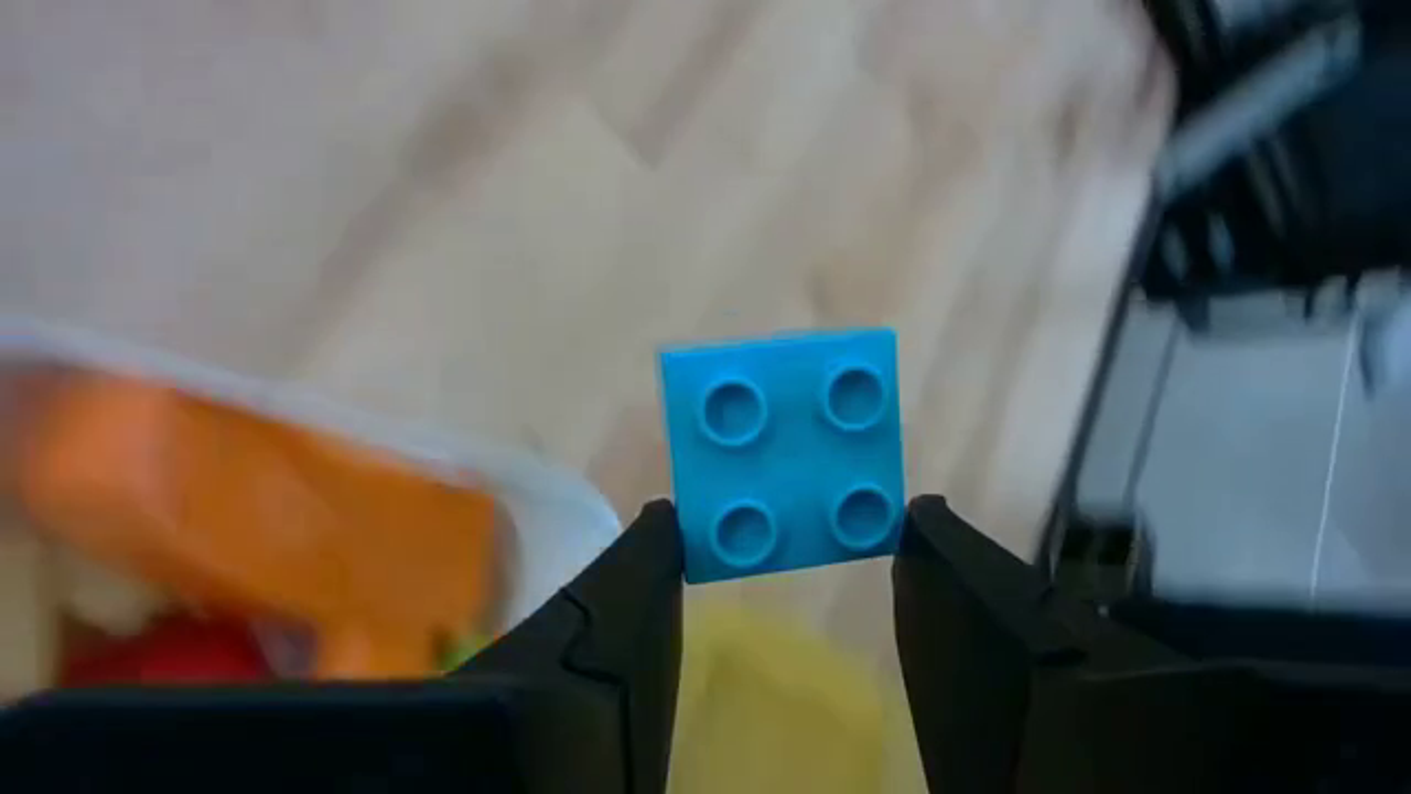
> The blue block at x=781, y=409 width? Reply in plain English.
Just about 3.1 centimetres.
> What's the grasp width for the orange block at x=272, y=519? Reply in plain English.
3.7 centimetres wide.
